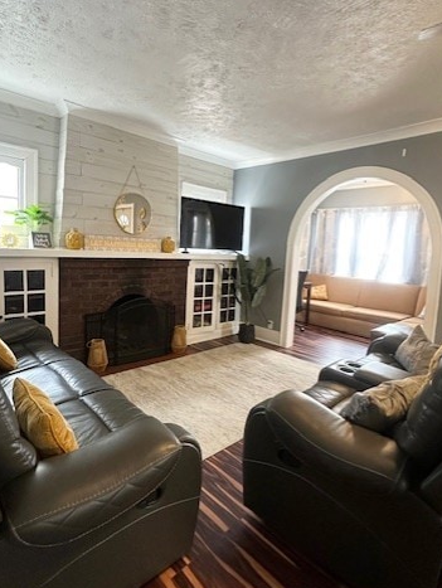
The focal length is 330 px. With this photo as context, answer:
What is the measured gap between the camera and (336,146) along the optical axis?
12.3 ft

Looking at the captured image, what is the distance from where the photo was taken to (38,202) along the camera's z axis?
123 inches

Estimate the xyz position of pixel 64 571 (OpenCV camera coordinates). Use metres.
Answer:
(-0.47, 0.84, 1.02)

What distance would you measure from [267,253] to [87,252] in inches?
96.0

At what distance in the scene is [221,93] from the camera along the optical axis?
2.64 metres

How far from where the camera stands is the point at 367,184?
5.76 meters

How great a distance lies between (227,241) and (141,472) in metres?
3.68

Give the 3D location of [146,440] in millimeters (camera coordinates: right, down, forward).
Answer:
(-258, 502, 1151)

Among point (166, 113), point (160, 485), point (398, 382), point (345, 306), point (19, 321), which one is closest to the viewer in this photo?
point (160, 485)

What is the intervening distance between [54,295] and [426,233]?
17.7 feet

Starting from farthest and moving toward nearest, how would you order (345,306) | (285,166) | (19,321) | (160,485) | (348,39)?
1. (345,306)
2. (285,166)
3. (19,321)
4. (348,39)
5. (160,485)

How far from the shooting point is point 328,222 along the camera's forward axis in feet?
20.8

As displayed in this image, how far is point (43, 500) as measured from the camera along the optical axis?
0.91m

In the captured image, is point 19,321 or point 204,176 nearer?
point 19,321

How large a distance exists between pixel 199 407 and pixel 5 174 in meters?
2.73

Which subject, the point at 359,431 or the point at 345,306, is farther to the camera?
the point at 345,306

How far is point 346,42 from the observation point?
1.88 m

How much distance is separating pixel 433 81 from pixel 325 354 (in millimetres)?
3054

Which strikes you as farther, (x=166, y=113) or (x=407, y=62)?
(x=166, y=113)

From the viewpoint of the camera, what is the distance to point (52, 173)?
3.17 m

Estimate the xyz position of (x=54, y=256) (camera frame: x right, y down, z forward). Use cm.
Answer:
(-150, -35, 291)

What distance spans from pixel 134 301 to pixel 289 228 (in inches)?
86.4

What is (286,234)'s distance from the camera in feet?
14.2
